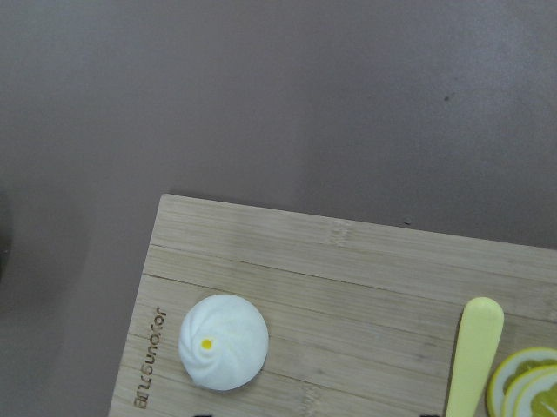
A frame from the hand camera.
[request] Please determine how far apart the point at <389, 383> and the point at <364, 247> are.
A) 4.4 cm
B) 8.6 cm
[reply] B) 8.6 cm
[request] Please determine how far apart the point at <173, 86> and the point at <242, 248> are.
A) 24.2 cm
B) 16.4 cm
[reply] B) 16.4 cm
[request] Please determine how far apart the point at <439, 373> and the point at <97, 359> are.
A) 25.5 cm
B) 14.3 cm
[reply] A) 25.5 cm
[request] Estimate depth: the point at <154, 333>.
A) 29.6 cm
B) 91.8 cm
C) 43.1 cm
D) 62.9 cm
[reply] A) 29.6 cm
